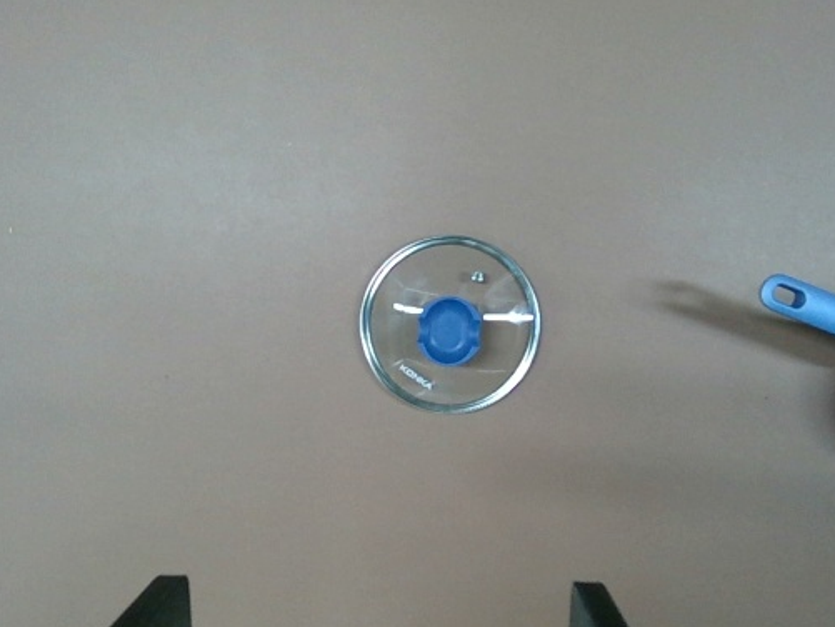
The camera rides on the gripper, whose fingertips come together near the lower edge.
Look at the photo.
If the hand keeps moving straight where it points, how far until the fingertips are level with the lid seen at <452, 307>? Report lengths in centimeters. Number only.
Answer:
42.0
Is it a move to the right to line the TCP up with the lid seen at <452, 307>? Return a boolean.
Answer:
True
